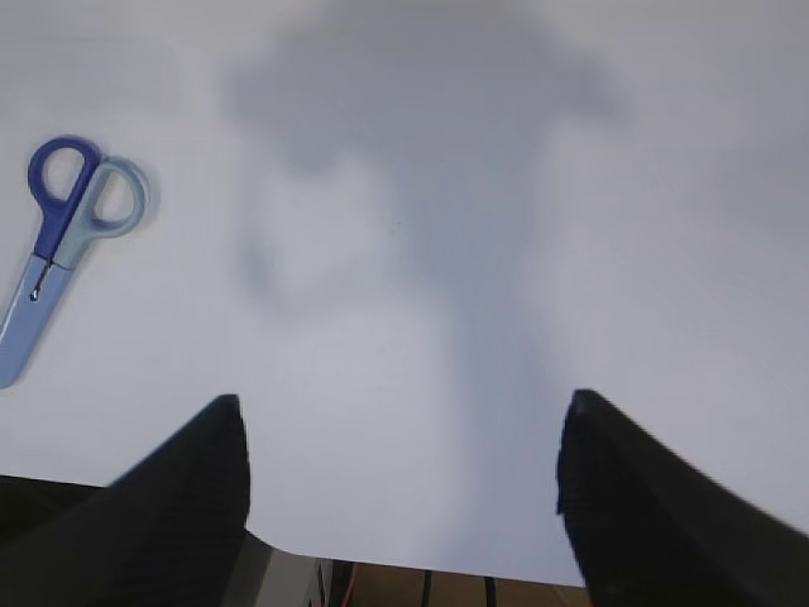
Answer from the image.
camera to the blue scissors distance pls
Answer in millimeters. 280
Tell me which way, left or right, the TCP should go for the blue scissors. left
